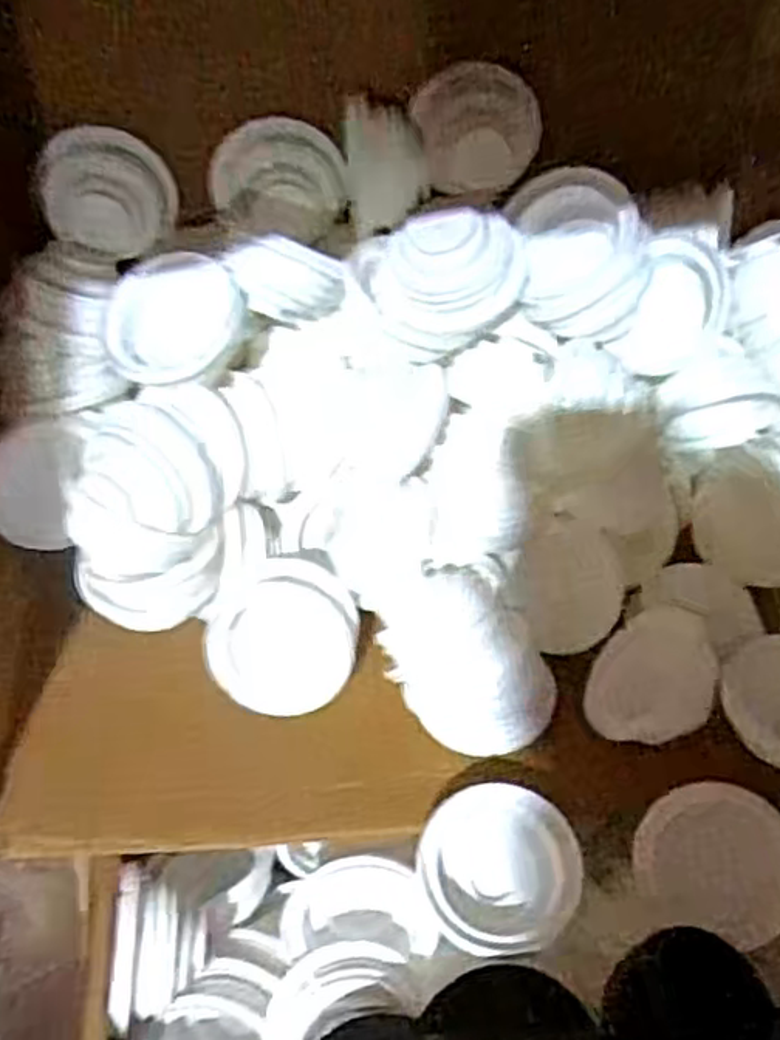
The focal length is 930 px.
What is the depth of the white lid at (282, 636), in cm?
52.8
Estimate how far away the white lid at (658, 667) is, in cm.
52.5
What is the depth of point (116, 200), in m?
0.55
